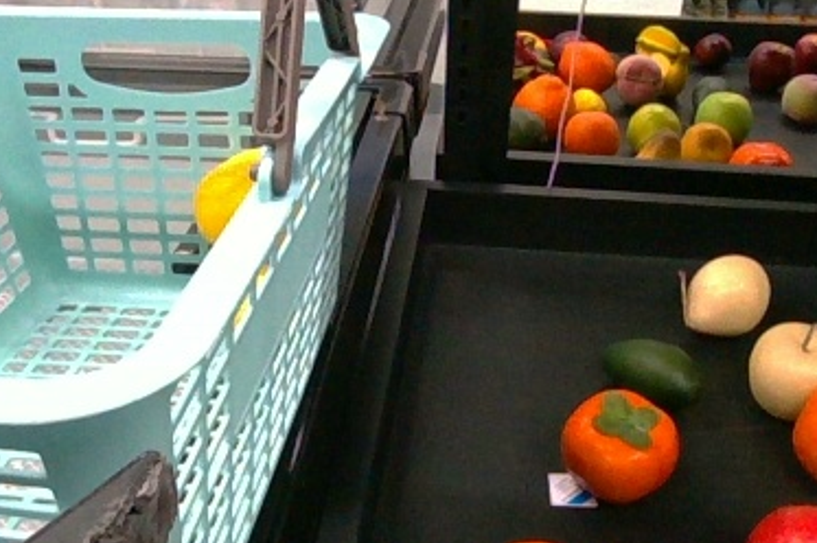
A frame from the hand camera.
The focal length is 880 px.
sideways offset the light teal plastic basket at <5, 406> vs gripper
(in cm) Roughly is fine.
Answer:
That's 11cm to the left.
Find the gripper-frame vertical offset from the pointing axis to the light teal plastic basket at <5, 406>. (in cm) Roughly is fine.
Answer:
It's 5cm down in the gripper's frame.
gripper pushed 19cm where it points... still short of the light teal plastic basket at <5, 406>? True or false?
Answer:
False
